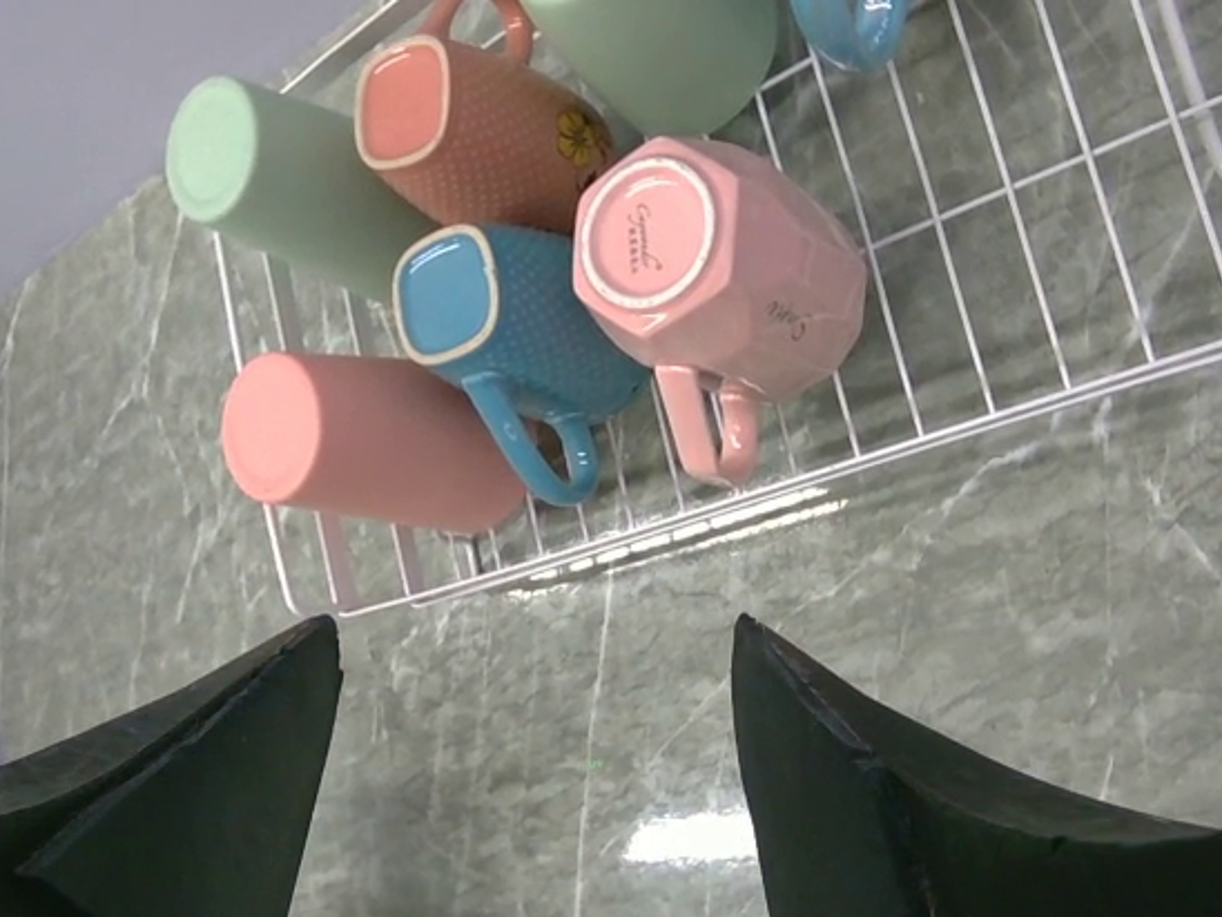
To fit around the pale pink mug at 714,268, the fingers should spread 0.08 m.
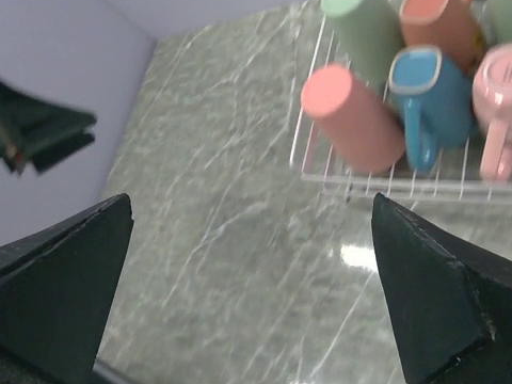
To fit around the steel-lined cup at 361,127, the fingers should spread 0.07 m.
